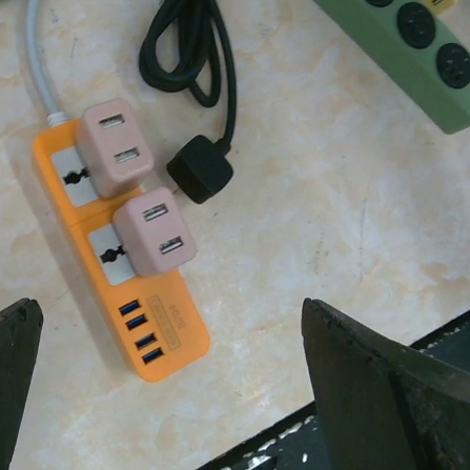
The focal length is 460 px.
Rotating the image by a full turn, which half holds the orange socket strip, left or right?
left
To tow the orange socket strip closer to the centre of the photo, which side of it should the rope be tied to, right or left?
right
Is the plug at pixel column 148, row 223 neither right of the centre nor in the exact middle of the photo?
yes
